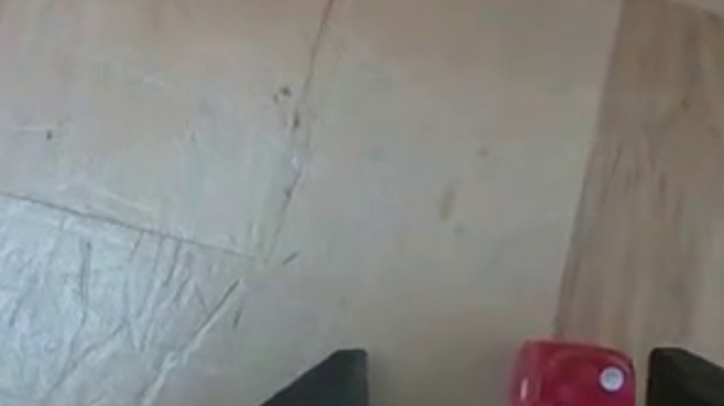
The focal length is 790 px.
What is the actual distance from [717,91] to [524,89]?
0.102ft

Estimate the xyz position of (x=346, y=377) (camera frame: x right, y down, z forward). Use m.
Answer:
(-0.002, 0.021, 0.094)

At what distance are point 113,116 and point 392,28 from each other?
0.04 m

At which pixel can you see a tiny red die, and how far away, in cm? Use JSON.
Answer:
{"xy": [571, 397], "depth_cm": 9.9}

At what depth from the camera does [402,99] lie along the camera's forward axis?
4.63 inches

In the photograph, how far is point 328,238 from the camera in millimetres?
114

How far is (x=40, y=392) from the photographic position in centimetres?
11.0

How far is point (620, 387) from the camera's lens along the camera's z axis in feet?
0.32

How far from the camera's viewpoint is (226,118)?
0.382 ft

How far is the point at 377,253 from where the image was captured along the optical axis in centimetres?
11.4

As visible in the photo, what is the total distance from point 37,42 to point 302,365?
59 millimetres

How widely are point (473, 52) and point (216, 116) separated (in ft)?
0.13

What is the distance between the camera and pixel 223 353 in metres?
0.11

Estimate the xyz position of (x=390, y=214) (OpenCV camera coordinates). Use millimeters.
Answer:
(4, 2, 115)

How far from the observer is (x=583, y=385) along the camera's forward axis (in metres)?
0.10
